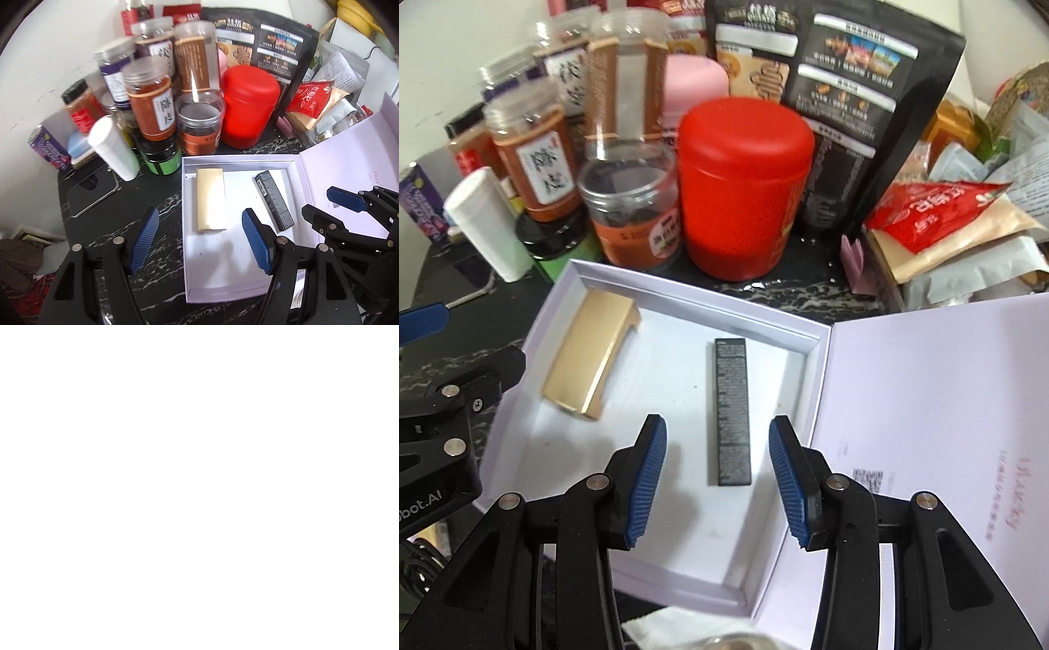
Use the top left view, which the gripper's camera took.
[request] between the open white box at <239, 280> and the slim black box at <274, 200> which is further from camera
[reply] The slim black box.
[request] The phone at <92, 188> and the white tube at <114, 148>: which of them is farther from the lens?
[reply] The phone.
[request] depth of the gold rectangular case at <211, 200>
[reply] 22.7 centimetres.
[request] The gold rectangular case at <211, 200> — how wide is it in reality?
[reply] 4.4 centimetres.
